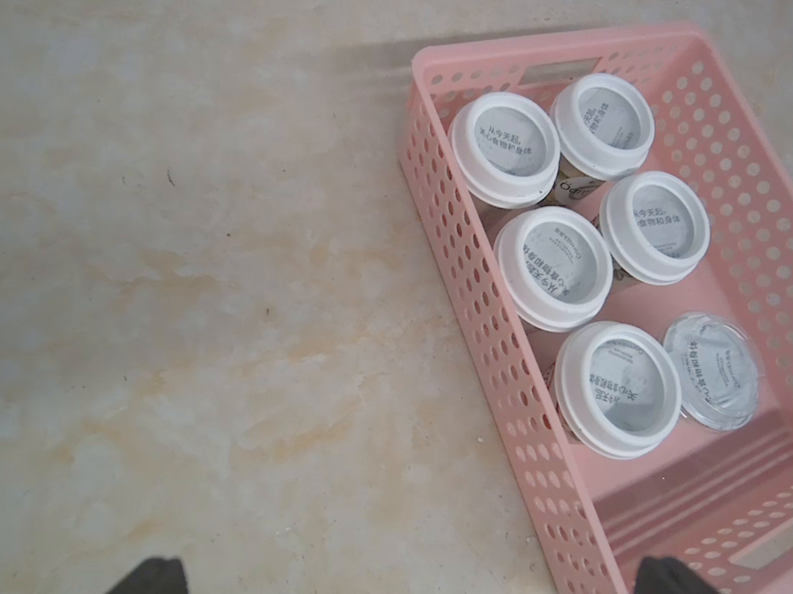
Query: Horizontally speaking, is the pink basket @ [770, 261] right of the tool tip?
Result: yes
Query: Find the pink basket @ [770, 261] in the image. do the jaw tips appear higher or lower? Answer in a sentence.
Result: The jaw tips are lower in the image.
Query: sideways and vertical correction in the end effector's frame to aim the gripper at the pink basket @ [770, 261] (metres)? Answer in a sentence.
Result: To line the gripper up with the pink basket @ [770, 261] in its own frame, it should move 0.276 meters right and 0.051 meters down.
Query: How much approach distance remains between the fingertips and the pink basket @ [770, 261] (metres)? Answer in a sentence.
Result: Only counting the approach direction, the pink basket @ [770, 261] is forward of the fingertip plane by 0.261 meters.
